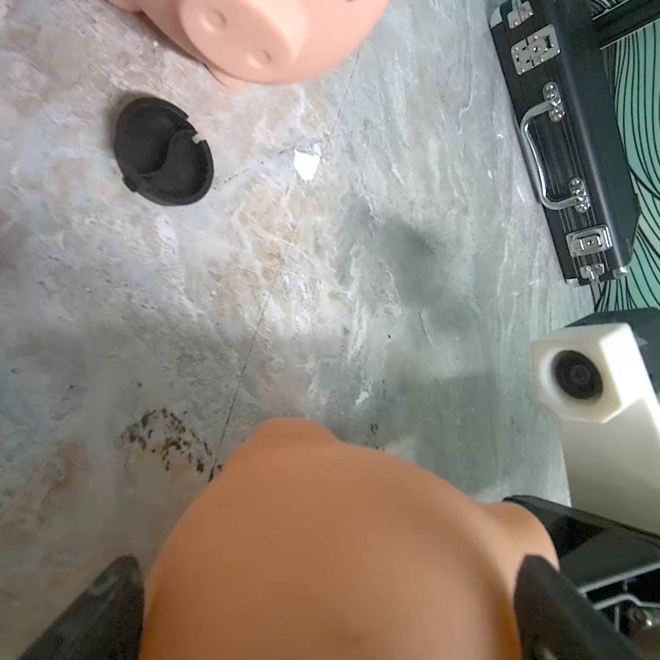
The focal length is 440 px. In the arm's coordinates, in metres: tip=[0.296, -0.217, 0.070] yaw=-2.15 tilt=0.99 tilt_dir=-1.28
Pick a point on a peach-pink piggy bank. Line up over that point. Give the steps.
Peach-pink piggy bank: at (267, 0)
Where the gripper would land: (321, 572)
Offset right in the image ≈ -0.014 m
Offset up in the image ≈ 0.137 m
Image right, in the arm's axes = (cos(yaw), sin(yaw)) = (cos(-2.15), sin(-2.15)) = (-0.547, -0.837)
Image up, in the arm's axes = (-sin(yaw), cos(yaw)) = (0.837, -0.547)
Move = offset right × image right + offset up × image up = -0.014 × (-0.547, -0.837) + 0.137 × (0.837, -0.547) = (0.122, -0.063) m
New position = tip + move = (0.296, -0.217) + (0.122, -0.063) = (0.418, -0.280) m
Length of the move = √(0.122² + (-0.063)²) = 0.137 m
Lined up already (within 0.02 m)? 0.137 ≥ 0.02, so no
